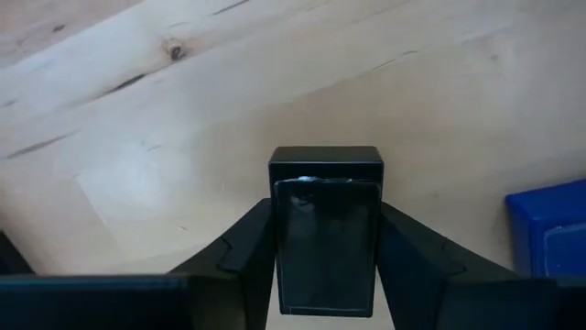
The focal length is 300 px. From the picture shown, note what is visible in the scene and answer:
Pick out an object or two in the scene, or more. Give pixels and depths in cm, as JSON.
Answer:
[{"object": "black block", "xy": [326, 228], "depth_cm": 8.9}]

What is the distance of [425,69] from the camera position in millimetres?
71

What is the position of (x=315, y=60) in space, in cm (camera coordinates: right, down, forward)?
(0.5, -2.7, 7.3)

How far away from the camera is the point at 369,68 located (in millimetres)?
72

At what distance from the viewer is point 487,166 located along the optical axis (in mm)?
78

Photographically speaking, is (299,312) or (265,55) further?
(299,312)

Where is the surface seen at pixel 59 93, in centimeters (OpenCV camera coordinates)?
(-7.1, -2.2, 8.8)

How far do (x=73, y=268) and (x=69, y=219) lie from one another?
2.6 cm

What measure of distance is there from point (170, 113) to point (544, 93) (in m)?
0.10

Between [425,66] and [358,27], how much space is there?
19 mm

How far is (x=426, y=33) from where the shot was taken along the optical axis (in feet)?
0.22

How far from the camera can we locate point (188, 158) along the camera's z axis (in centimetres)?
9.0

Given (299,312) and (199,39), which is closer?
(199,39)

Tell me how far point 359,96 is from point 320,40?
17 mm

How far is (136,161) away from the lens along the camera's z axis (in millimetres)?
94

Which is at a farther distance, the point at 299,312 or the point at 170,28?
the point at 299,312

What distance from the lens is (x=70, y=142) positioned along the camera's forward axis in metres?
0.09

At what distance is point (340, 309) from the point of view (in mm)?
98
